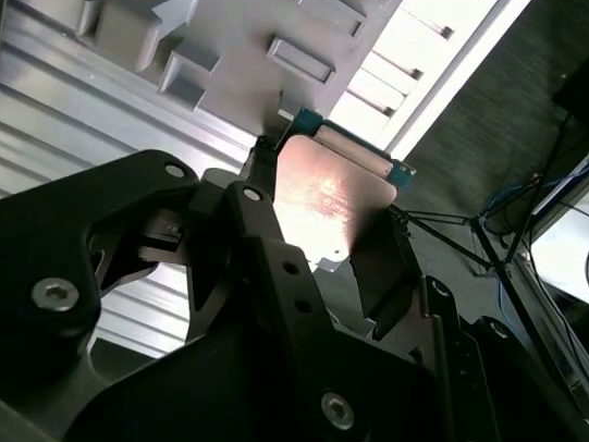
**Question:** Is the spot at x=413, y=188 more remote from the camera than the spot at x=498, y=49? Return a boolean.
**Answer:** true

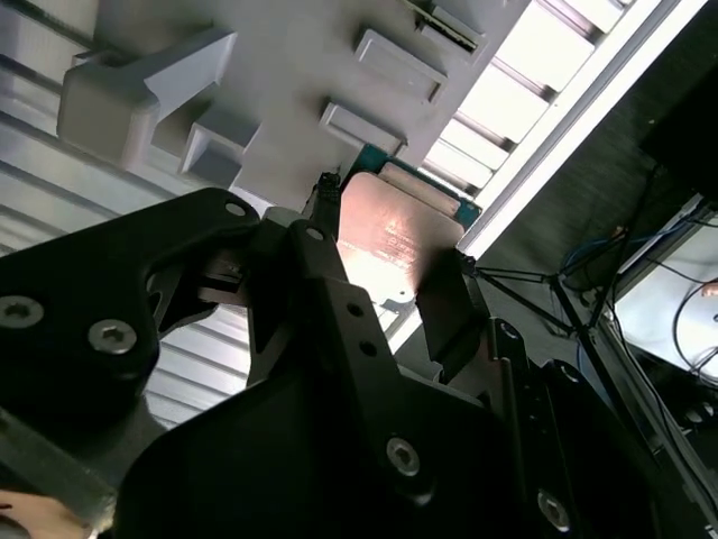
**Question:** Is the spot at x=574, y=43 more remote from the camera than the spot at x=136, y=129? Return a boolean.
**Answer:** true

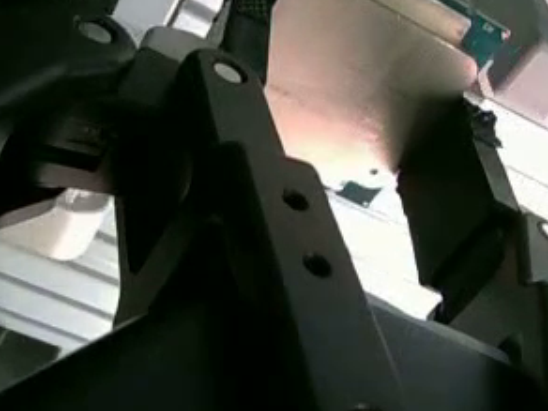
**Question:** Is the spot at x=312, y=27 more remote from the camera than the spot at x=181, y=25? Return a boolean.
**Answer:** false

